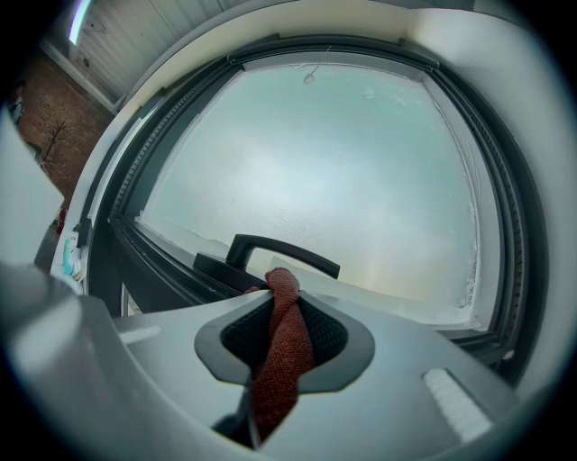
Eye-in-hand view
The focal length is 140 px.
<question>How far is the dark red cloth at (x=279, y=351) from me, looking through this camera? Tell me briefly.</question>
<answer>Roughly 0.072 m.</answer>
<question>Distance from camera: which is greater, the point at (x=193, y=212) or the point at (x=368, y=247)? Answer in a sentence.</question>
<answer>That would be the point at (x=193, y=212).</answer>
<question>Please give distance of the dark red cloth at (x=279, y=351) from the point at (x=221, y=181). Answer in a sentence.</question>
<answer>They're about 0.259 m apart.</answer>
